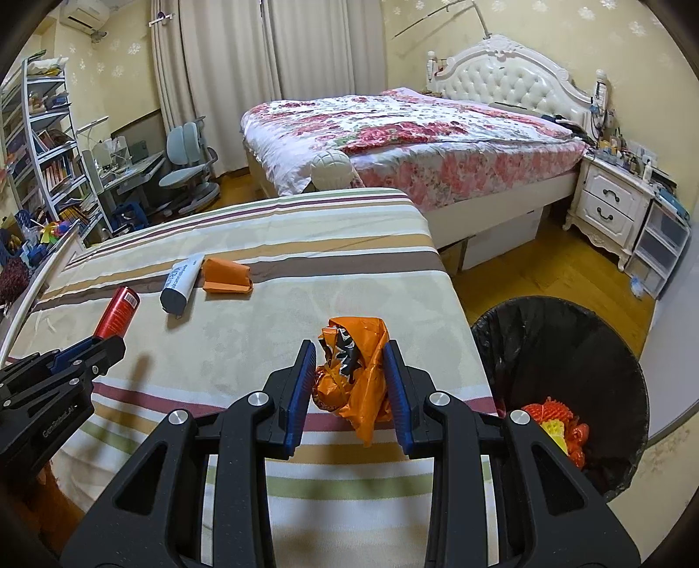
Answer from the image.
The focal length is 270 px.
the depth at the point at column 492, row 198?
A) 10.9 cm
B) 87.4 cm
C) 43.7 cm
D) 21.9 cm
B
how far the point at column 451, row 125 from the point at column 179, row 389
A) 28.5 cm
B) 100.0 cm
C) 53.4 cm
B
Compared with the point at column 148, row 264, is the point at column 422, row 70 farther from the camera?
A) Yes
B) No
A
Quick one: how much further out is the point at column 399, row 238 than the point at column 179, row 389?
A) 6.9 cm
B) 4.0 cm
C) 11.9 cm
C
